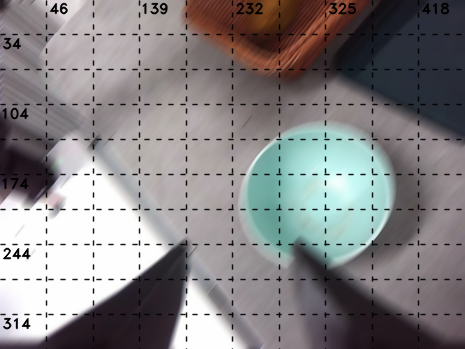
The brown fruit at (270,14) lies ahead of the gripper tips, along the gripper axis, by 30.3 centimetres.
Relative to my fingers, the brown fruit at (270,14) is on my right.
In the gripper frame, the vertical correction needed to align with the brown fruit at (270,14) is 10.4 centimetres up.
